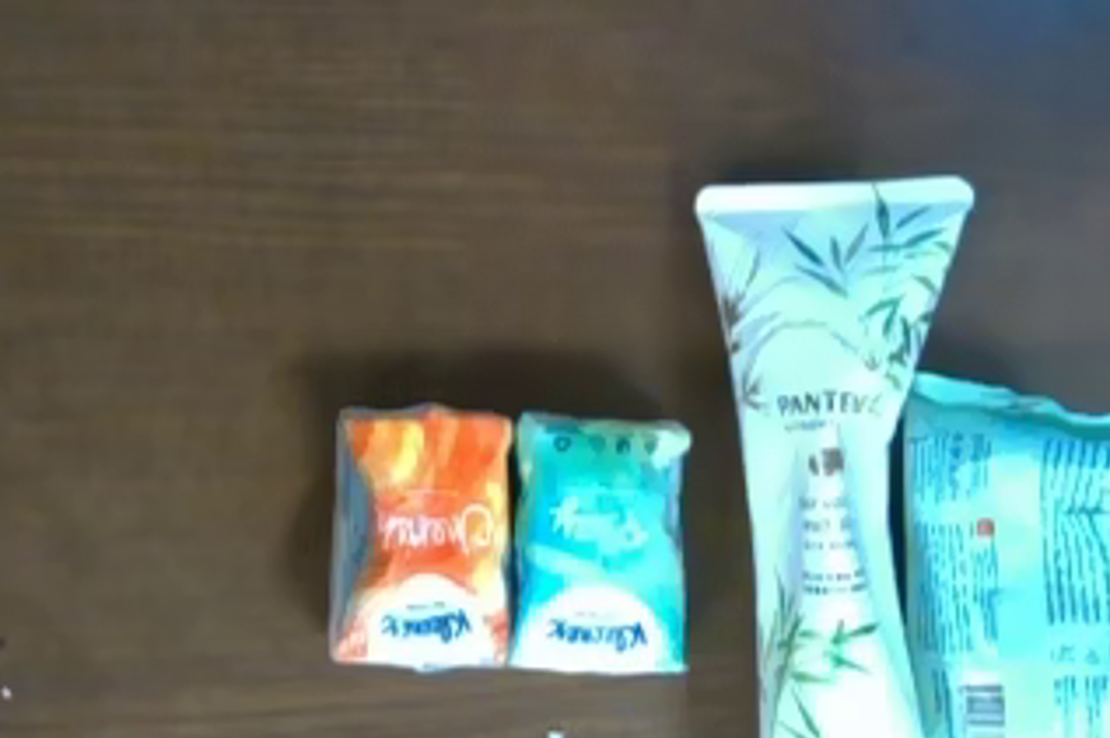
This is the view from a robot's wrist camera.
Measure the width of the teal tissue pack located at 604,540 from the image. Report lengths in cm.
4.7 centimetres
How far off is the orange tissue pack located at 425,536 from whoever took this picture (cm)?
32.7 centimetres
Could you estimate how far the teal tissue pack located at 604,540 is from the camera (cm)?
32.5 centimetres
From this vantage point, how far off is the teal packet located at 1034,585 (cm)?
33.0 centimetres
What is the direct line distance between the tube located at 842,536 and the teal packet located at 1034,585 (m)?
0.068 metres
